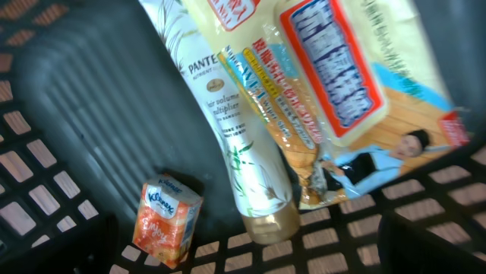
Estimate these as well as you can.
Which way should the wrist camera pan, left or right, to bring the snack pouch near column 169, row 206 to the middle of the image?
left
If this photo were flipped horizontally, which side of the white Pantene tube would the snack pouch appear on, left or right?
right
